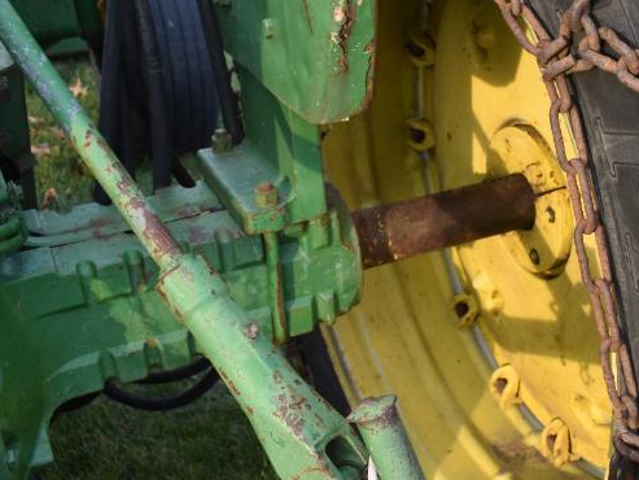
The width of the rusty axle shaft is 0.2 ft.
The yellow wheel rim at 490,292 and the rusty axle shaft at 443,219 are 0.8 ft apart.
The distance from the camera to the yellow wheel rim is 7.9 ft.
